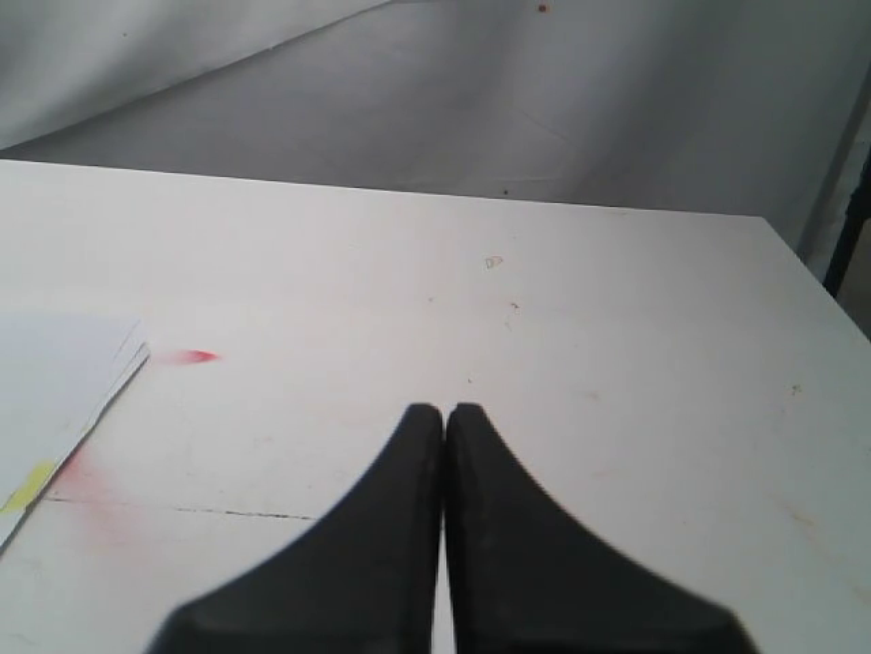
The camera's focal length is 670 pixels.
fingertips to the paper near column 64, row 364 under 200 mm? No
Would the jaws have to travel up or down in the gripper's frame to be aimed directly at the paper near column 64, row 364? Down
